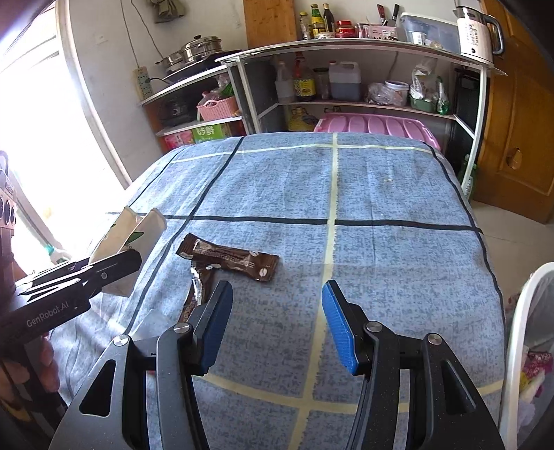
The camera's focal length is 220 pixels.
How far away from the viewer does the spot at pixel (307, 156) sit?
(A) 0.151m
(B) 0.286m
(B) 0.286m
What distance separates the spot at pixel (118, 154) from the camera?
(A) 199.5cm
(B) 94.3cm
(B) 94.3cm
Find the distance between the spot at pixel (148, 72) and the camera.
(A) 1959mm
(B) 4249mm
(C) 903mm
(C) 903mm
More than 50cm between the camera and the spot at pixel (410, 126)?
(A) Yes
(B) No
(A) Yes
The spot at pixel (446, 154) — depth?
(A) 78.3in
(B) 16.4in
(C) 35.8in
(C) 35.8in
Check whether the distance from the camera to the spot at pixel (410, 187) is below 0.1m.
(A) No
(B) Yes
(A) No
